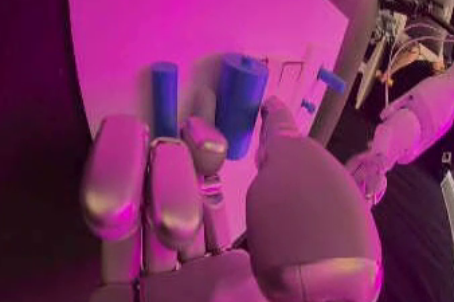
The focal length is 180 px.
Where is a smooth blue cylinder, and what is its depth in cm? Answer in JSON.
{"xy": [242, 82], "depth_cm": 10.6}
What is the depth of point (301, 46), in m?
0.19
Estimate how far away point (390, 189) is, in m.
1.30
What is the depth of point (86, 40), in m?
0.06
